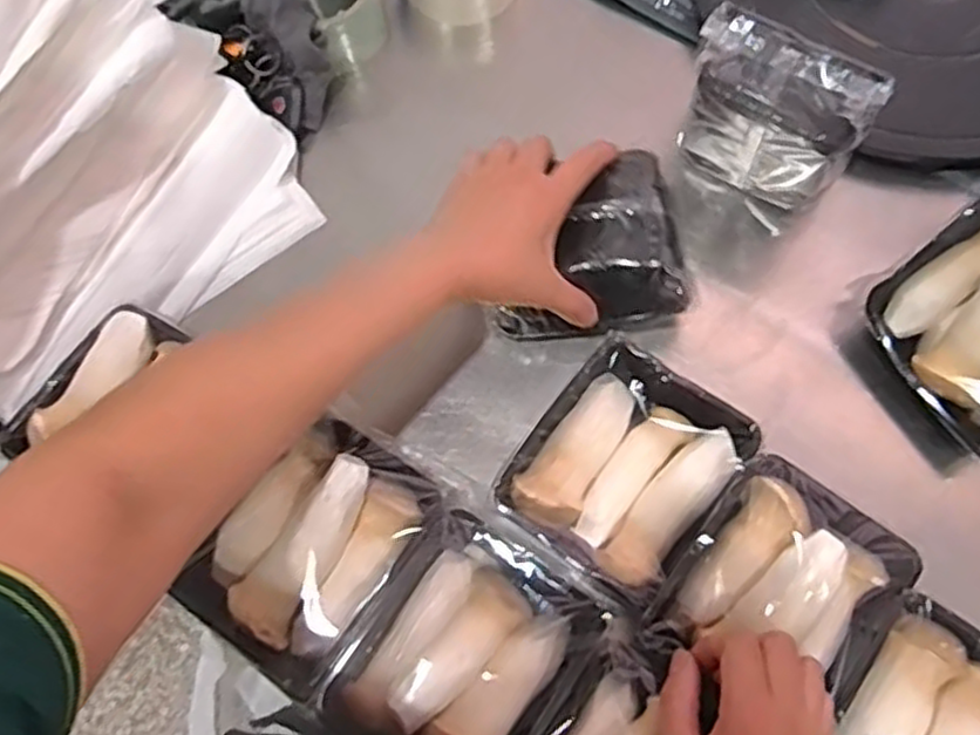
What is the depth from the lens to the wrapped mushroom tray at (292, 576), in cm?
51.0
